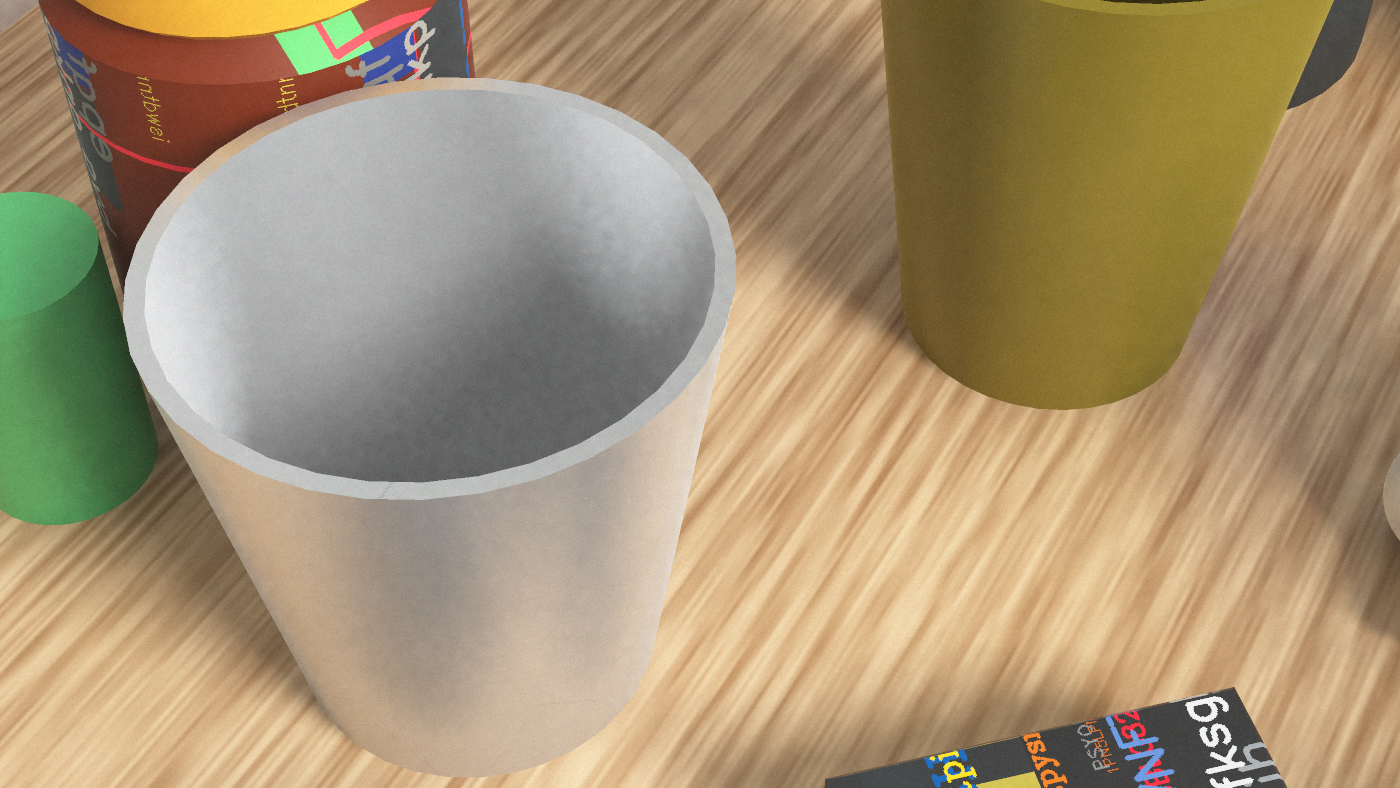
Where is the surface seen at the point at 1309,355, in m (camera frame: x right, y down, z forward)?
(0.121, -0.008, 0.405)

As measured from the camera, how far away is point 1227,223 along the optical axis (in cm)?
36.8

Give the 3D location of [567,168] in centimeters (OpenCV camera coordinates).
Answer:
(-2.1, -3.6, 32.8)

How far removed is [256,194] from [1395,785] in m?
0.208

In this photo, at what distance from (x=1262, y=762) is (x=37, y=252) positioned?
21.7 cm

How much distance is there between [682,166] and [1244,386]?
0.472 feet

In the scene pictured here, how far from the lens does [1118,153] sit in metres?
0.337

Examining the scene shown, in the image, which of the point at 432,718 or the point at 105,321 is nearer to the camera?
the point at 432,718

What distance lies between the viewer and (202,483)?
293 millimetres

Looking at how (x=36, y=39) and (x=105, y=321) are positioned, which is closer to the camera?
(x=105, y=321)

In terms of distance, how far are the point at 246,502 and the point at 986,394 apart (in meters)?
0.167

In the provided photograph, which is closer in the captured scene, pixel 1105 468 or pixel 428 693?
pixel 428 693

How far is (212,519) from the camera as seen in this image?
1.236 feet

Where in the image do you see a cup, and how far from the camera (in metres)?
(437, 359), 0.356 metres

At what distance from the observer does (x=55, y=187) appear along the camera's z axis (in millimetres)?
440

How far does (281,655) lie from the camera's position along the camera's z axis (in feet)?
1.167

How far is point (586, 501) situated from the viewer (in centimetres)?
27.9

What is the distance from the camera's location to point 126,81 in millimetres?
323
